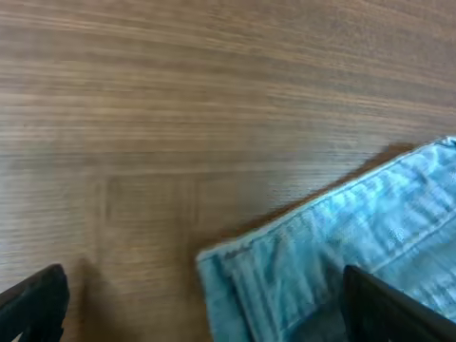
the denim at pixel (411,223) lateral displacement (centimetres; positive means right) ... 11
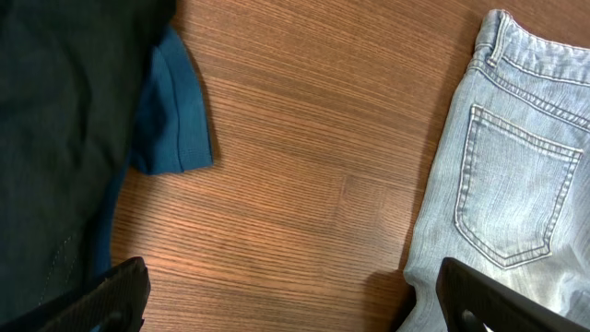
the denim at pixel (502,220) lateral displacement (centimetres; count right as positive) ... 20
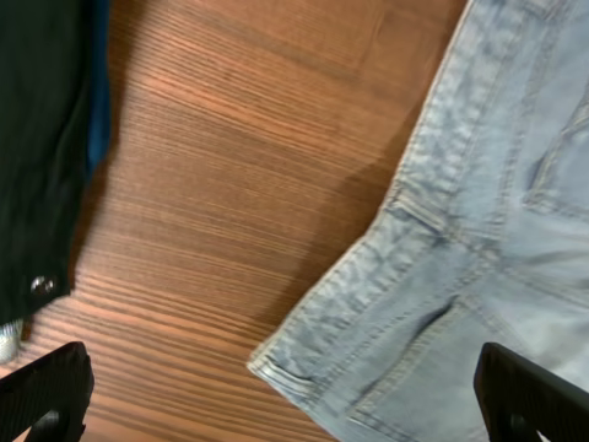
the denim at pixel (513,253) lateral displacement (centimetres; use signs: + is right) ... 17
